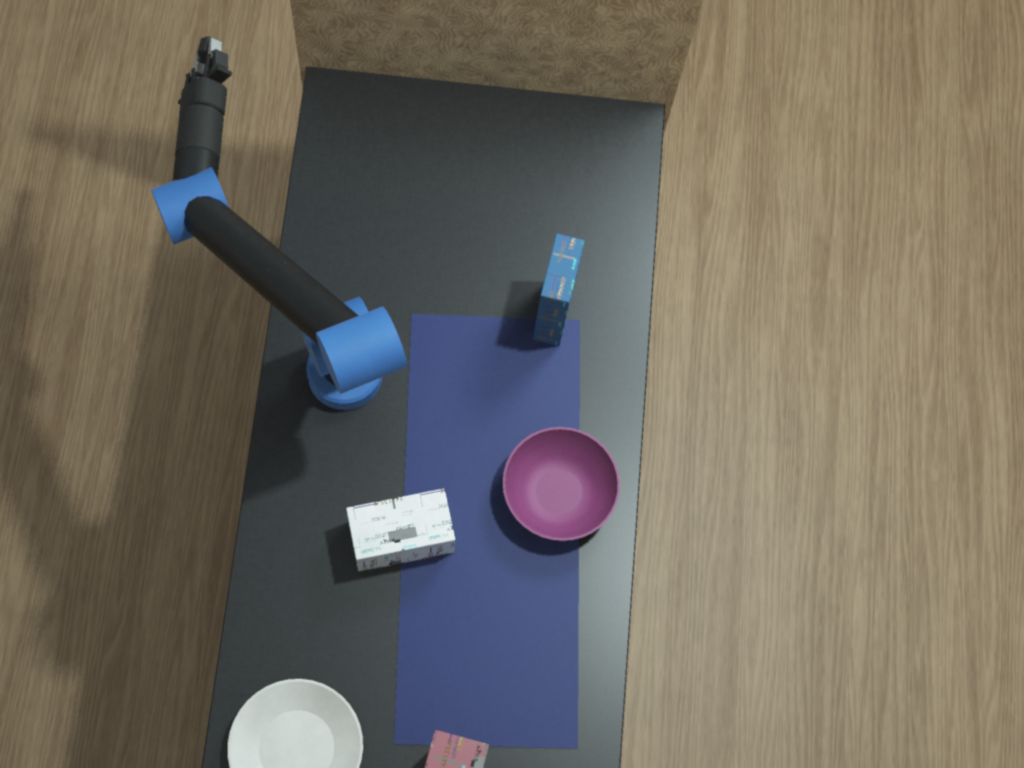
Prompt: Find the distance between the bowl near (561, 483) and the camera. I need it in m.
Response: It's about 2.17m away.

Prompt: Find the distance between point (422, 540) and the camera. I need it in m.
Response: It's about 2.07m away.

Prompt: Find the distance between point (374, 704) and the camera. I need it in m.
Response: It's about 2.07m away.

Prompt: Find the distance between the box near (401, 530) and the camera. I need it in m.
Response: It's about 2.07m away.

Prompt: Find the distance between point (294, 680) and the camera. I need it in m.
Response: It's about 2.05m away.

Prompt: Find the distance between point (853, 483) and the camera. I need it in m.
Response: It's about 2.88m away.

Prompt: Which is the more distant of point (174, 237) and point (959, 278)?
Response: It would be point (959, 278).

